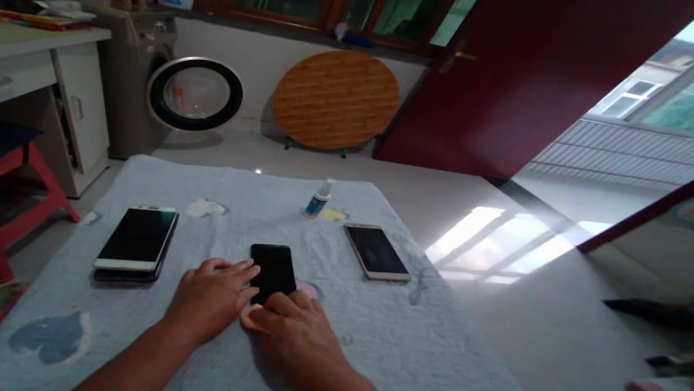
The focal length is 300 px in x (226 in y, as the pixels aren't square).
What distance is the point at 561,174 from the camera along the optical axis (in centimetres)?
436.9

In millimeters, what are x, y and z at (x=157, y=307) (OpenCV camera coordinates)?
(-229, 185, 337)

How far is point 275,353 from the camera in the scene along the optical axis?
310 mm

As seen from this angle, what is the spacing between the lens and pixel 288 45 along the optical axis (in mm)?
1706

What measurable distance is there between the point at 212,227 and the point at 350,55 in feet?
5.878

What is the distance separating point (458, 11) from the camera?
1805 mm

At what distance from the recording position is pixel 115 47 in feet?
2.985

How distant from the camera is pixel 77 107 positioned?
76.2 cm

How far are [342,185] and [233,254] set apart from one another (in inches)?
15.65

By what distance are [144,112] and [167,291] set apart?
1.231 metres

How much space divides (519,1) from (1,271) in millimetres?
2527

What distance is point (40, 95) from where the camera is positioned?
2.097 feet

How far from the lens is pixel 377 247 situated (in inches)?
23.30

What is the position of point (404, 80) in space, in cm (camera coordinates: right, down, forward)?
(35.5, -97.5, 200.9)

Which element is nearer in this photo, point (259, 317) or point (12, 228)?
point (259, 317)

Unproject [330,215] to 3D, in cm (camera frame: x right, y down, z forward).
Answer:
(-3.7, 5.5, 63.6)

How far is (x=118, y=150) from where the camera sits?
1190 millimetres

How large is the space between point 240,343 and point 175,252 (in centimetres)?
18.2

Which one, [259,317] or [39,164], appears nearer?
[259,317]

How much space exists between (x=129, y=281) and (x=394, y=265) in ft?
1.354
